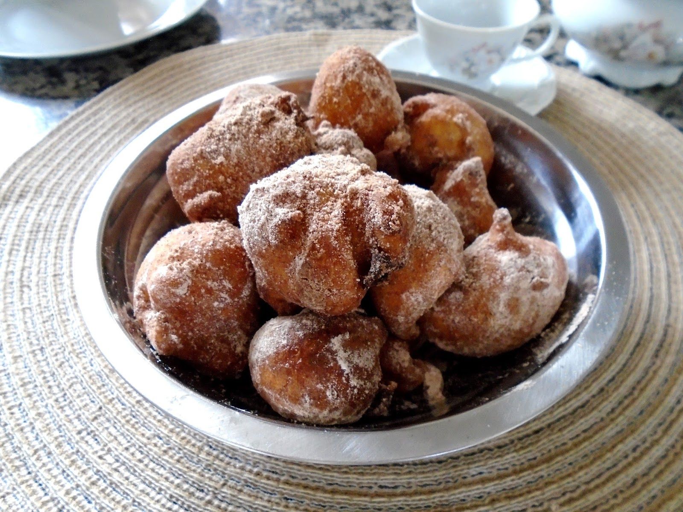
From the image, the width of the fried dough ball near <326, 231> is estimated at 2 in.
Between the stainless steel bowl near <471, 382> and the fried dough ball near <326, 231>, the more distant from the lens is the stainless steel bowl.
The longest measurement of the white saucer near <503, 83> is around 4 in.
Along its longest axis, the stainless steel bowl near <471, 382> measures 9 in.
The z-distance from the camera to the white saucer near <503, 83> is 18 in.
